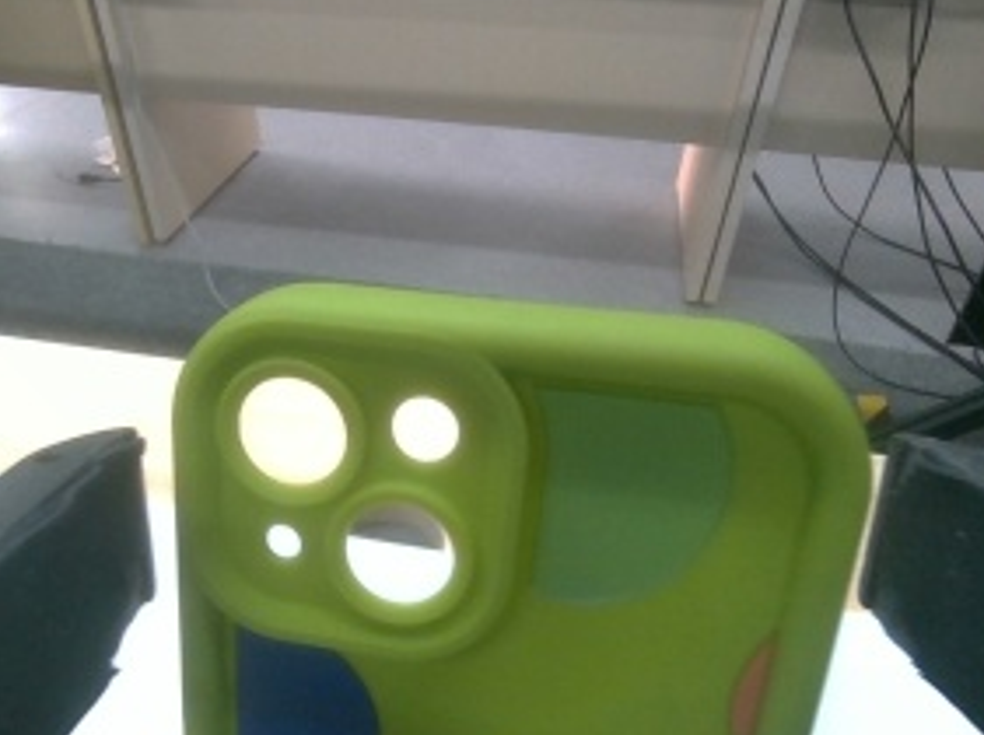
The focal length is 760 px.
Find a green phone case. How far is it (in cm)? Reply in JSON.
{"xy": [516, 579], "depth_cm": 8.8}
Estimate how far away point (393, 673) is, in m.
0.094
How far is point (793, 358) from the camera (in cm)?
8.0
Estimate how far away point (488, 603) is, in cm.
8.8
